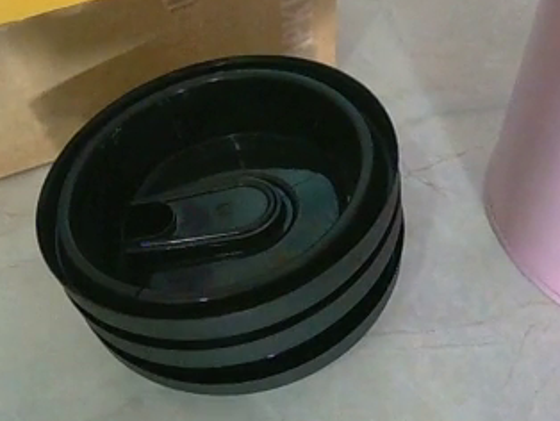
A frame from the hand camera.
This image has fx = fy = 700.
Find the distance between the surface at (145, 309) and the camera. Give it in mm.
146
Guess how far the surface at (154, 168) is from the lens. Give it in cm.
19.5
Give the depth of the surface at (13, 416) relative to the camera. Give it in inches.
6.9
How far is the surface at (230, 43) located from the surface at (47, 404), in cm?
12.8
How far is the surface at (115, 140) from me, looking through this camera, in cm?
19.0
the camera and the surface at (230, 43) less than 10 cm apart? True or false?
false
